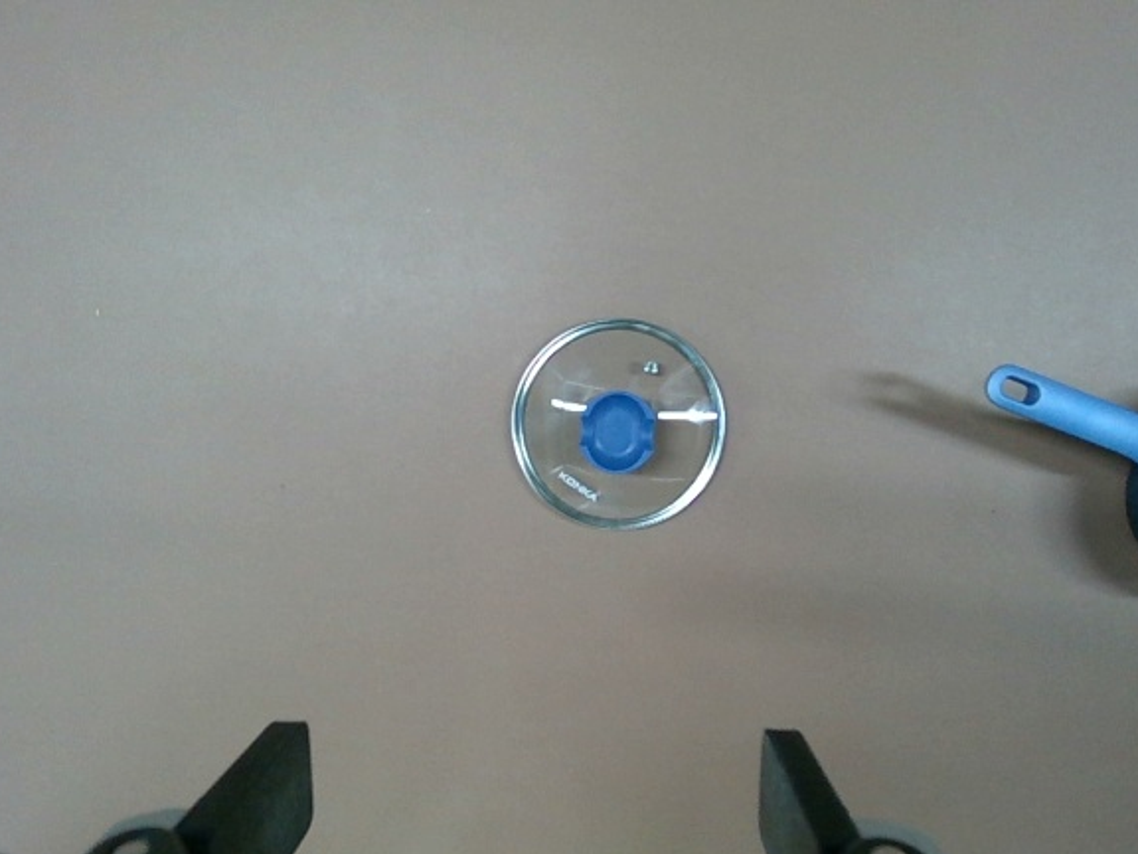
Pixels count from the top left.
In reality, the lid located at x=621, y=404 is 6.8 in wide.
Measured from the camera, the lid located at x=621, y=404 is 22.6 in away.
